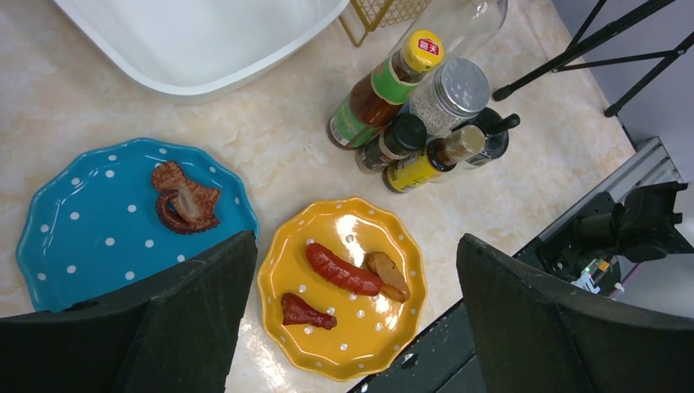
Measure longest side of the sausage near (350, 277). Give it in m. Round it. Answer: 0.09 m
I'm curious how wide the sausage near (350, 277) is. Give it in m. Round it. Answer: 0.03 m
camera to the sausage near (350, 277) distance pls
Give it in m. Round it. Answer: 0.38 m
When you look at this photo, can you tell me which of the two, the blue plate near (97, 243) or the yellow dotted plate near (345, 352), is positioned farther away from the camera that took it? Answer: the yellow dotted plate
